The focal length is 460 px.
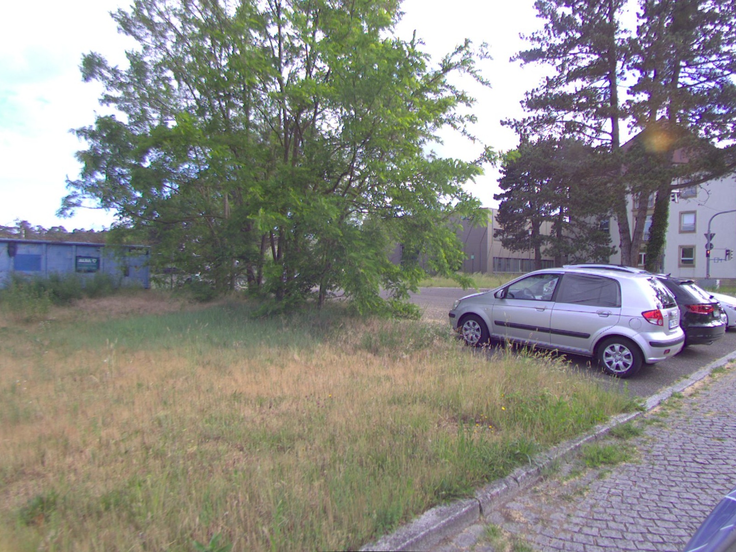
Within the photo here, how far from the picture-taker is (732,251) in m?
37.0

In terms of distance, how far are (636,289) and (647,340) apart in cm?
70

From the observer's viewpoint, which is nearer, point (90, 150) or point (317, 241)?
point (317, 241)

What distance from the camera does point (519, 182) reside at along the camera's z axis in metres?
51.0

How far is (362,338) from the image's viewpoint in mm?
7753

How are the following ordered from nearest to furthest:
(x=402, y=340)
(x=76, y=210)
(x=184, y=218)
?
(x=402, y=340) < (x=76, y=210) < (x=184, y=218)

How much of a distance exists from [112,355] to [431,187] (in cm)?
575

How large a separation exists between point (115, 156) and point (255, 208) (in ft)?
15.8

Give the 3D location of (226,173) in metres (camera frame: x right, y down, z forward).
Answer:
(-2.59, -1.80, 8.37)

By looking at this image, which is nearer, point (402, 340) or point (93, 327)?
point (402, 340)

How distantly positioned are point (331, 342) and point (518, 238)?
159ft

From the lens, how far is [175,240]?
43.0 ft

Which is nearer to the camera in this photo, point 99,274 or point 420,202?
point 420,202

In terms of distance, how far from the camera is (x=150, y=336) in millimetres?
7463

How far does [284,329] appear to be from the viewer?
7.85 meters

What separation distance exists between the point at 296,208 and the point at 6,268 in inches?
415

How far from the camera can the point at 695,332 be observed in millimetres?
8011

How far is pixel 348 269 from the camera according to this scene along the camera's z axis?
7.59 meters

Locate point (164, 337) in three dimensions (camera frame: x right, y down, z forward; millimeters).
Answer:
(-3331, 966, 7537)

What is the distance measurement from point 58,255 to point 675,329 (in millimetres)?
15707

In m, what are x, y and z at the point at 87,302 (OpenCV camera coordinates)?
(-6.54, 0.60, 10.72)

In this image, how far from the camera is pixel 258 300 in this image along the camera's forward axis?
11671 millimetres

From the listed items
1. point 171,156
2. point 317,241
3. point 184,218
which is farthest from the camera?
point 184,218
